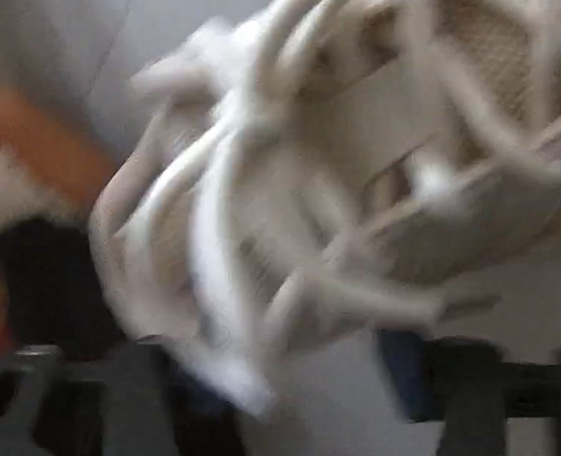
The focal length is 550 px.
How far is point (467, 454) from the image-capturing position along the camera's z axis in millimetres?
63

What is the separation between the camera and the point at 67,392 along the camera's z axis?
80 mm

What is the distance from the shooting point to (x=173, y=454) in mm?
64

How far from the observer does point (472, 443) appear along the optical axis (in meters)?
0.065

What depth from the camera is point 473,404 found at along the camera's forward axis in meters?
0.075

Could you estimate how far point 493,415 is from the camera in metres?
0.072

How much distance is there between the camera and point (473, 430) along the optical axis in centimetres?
6.8
